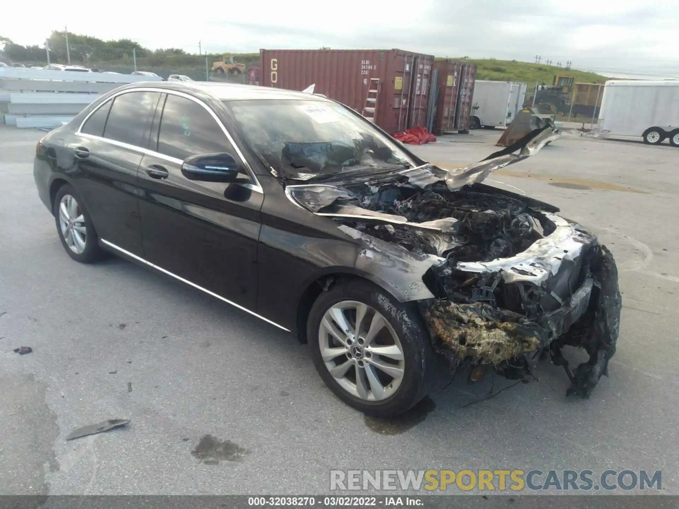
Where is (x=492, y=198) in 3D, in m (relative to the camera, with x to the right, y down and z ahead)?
(1.18, -0.43, 3.98)

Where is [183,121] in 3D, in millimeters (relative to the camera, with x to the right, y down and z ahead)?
(-1155, -980, 3824)

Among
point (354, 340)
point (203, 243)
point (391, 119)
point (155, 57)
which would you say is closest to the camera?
point (354, 340)

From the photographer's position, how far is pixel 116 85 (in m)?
18.2

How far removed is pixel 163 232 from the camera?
12.8 feet

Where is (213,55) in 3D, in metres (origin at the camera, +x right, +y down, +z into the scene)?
(-15.40, -24.34, 63.31)

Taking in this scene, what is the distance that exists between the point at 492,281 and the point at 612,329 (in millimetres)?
1108

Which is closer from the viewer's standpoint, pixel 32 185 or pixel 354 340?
pixel 354 340

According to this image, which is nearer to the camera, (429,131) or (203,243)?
(203,243)

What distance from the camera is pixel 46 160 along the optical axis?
5102 mm

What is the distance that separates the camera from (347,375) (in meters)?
3.08

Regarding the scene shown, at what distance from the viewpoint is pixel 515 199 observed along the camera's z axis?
4008 millimetres

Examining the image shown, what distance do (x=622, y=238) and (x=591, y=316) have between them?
3872 mm

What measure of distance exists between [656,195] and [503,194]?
7183 mm

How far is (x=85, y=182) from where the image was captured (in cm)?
458

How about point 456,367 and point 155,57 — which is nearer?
point 456,367

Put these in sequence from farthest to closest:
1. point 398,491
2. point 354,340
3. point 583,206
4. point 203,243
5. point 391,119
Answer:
point 391,119 → point 583,206 → point 203,243 → point 354,340 → point 398,491

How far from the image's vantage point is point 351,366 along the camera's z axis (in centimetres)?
302

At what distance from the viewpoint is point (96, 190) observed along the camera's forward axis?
14.7 ft

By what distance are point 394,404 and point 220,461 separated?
938mm

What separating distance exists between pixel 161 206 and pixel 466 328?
2437 millimetres

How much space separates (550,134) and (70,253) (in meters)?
4.47

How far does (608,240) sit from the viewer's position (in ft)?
21.1
